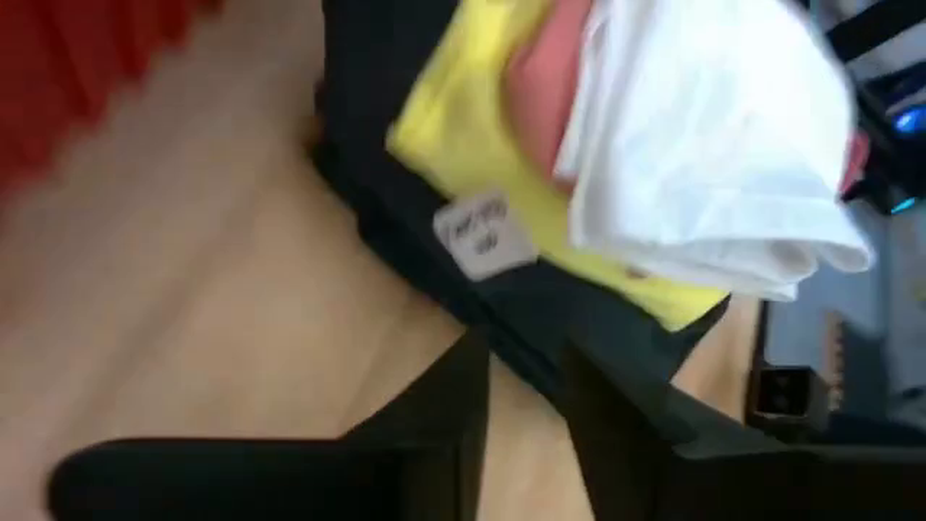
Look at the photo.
[request] lateral delta fingertips to the white cloth at (702, 158)
[reply] 72 mm to the right
[request] Relative to where the hand is now, is the yellow T-shirt at (452, 139) left or right?
[reply] Left
[request] By how much should the gripper move forward to bring its tips level with the white cloth at (702, 158)?
[reply] 69 mm
[request] I need to line up with the pink cloth at (541, 73). How far sideways?
[reply] 15 mm to the right
[request] For this image, determine the depth of the pink cloth at (541, 73).
[reply] 159 mm
[request] The yellow T-shirt at (452, 139): still ahead of the fingertips after they advance 200 mm in the direction they face? Yes or no?
[reply] No
